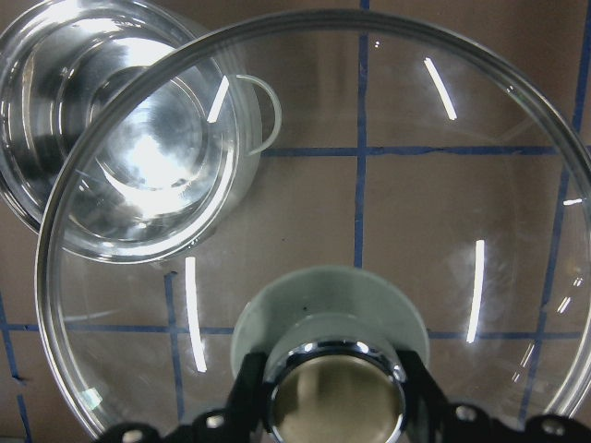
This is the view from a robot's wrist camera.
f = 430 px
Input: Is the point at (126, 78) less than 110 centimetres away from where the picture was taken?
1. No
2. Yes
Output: 2. Yes
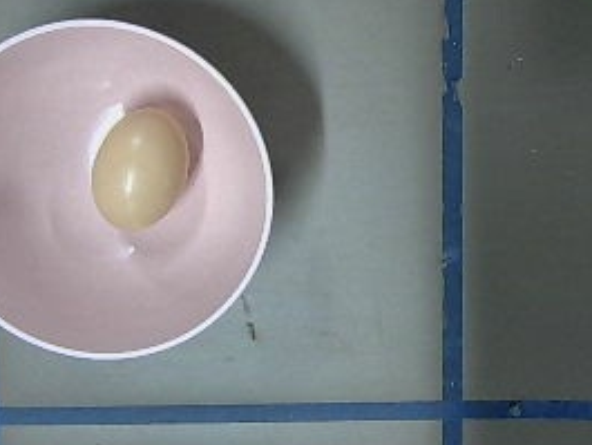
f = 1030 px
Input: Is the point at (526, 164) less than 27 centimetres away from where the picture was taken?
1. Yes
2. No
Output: 2. No
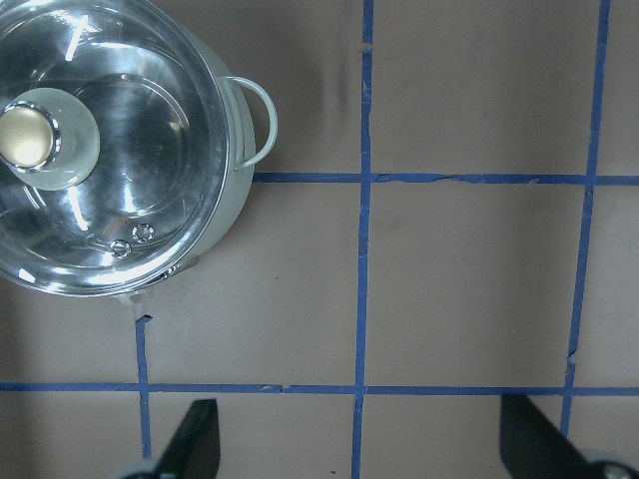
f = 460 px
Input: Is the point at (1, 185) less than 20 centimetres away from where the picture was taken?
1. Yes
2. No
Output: 2. No
